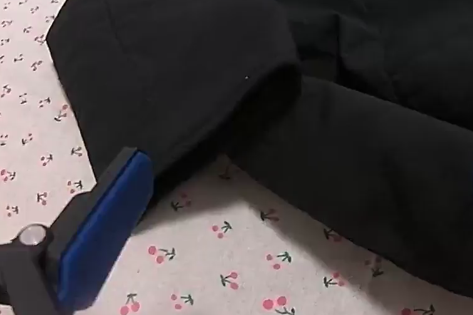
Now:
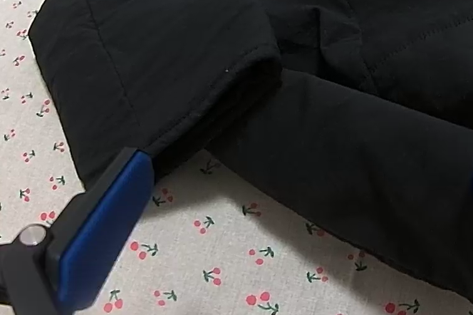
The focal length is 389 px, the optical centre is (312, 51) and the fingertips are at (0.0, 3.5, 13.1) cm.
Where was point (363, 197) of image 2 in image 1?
[380, 204]
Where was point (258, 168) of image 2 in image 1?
[277, 175]
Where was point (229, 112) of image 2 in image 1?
[252, 119]
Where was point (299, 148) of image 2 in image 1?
[322, 156]
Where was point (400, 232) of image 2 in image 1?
[420, 239]
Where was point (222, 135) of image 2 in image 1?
[242, 141]
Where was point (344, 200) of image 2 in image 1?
[362, 206]
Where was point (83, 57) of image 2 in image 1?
[103, 62]
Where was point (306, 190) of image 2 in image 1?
[327, 197]
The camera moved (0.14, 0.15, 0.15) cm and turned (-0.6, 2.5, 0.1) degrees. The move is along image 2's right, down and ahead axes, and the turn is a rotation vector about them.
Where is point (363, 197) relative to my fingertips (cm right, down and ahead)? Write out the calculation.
In image 1: (380, 204)
Lens distortion: too large to triangulate
Depth ≈ 15.4 cm
Right of the camera ≈ 2.1 cm
Down from the camera ≈ 6.2 cm
Offset = (right, down, depth) − fingertips = (2.1, 6.2, 15.4) − (0.0, 3.5, 13.1) = (2.1, 2.7, 2.3) cm
Would the fingertips close on that exact spot? no
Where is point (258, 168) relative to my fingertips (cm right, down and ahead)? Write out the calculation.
In image 1: (277, 175)
Lens distortion: small
With the camera's turn undone = (277, 175) rotated by (0.6, -2.5, -0.1) degrees = (260, 171)
Parallax in y = 171 − 168 = 3 px, too small to triangulate
Depth ≈ 18.6 cm
Right of the camera ≈ -2.7 cm
Down from the camera ≈ 5.9 cm
Offset = (right, down, depth) − fingertips = (-2.7, 5.9, 18.6) − (0.0, 3.5, 13.1) = (-2.7, 2.4, 5.5) cm
Would the fingertips close on that exact spot? no
